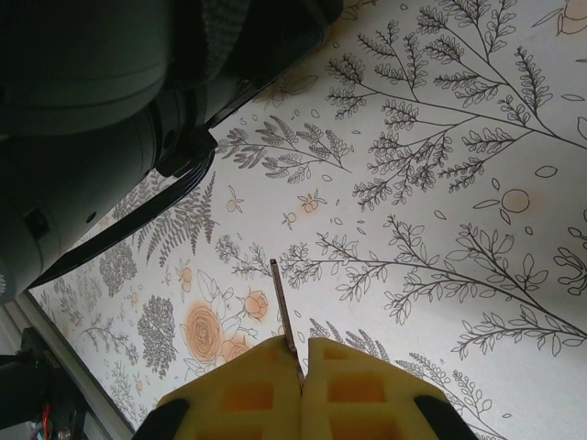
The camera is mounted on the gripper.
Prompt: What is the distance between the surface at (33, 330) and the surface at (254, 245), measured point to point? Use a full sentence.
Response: The vector from the surface at (33, 330) to the surface at (254, 245) has a length of 16.9 in.

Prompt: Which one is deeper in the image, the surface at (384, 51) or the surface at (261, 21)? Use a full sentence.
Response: Of the surface at (261, 21) and the surface at (384, 51), the more remote from the camera is the surface at (384, 51).

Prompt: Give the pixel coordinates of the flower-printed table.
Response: (459, 183)

